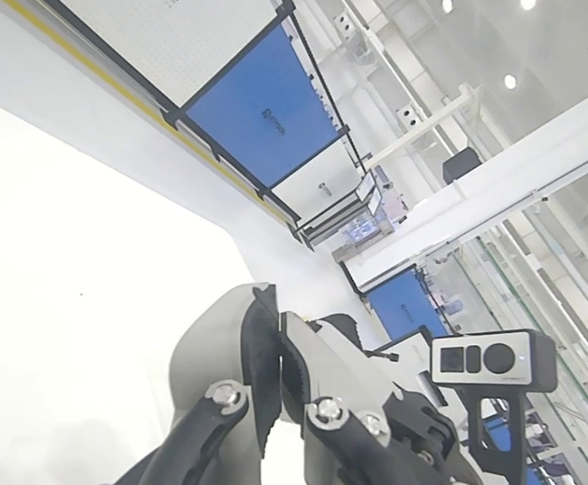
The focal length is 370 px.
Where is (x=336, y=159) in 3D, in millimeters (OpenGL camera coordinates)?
(274, 530, -2627)

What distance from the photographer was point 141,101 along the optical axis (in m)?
1.82

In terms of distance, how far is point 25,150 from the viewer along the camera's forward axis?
0.36 m

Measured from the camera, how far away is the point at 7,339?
9.55 inches

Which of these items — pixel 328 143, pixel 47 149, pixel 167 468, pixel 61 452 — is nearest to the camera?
pixel 167 468

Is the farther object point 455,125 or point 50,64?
point 455,125

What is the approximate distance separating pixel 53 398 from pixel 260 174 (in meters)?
2.27

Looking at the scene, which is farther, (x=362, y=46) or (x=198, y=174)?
(x=362, y=46)

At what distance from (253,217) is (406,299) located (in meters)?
1.80

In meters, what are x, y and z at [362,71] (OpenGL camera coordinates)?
(0.723, 1.794, -4.403)

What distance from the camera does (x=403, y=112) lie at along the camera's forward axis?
424.5 centimetres

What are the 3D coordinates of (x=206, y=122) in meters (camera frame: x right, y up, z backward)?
(-0.467, 0.607, -2.034)

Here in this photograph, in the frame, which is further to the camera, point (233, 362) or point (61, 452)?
point (61, 452)

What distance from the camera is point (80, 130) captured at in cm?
129.8

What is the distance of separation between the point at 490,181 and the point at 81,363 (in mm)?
3036

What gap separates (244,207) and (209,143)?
420 mm

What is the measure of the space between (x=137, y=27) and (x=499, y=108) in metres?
3.65

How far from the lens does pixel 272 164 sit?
7.972ft

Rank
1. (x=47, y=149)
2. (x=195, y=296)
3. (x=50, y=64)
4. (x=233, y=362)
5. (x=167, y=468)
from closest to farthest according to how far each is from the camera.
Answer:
1. (x=167, y=468)
2. (x=233, y=362)
3. (x=47, y=149)
4. (x=195, y=296)
5. (x=50, y=64)

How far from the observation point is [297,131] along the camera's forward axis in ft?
7.55

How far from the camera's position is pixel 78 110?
4.428 ft

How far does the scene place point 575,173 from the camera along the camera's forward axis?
103.71 inches

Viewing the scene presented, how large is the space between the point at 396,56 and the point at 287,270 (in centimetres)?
333.0
